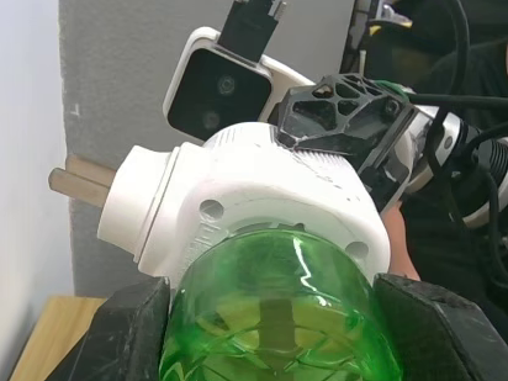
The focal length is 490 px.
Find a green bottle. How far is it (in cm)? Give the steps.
Location: (281, 371)
Opposite edges: (164, 352), (392, 352)
Size in the image = 392 - 164 = 228 px
Physical size ≈ 3.9 cm
Depth = focal length × physical size / size in the image = 490 × 3.9 / 228 = 8.4 cm
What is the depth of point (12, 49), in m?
0.45
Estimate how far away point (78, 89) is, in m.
0.68
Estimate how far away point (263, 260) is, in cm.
9.6
